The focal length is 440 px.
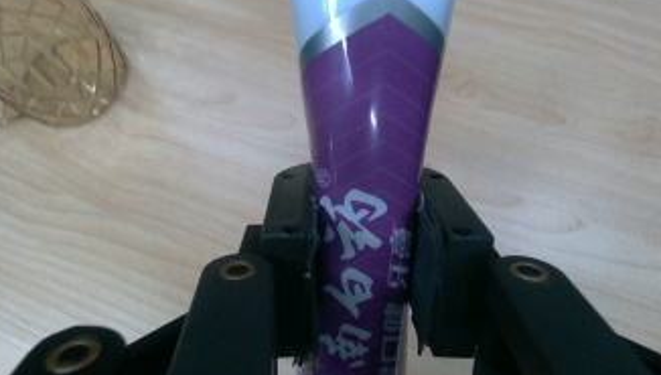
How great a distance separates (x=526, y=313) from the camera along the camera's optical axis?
63 millimetres

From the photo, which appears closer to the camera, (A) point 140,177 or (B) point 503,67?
(A) point 140,177

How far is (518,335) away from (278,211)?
4.4cm

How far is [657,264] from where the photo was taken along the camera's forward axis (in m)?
0.23

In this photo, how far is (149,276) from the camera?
232 mm

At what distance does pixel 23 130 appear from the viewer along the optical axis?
10.40 inches

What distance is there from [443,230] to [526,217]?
183mm

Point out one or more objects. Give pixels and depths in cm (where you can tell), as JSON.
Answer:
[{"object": "mug", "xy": [7, 35], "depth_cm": 18.7}, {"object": "toothpaste tube", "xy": [372, 112]}]

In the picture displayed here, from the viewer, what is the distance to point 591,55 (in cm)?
28.0

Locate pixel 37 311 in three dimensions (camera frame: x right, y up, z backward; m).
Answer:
(-0.155, -0.065, -0.227)

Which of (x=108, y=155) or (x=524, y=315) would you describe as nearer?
(x=524, y=315)

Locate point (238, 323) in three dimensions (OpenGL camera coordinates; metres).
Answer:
(-0.013, -0.019, -0.060)

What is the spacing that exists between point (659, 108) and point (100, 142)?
336mm

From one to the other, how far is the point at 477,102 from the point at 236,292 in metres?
0.24

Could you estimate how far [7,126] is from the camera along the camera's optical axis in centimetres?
26.5

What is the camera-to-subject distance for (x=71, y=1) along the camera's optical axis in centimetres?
20.6

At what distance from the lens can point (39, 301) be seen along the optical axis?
228 millimetres

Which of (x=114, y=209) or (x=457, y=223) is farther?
(x=114, y=209)
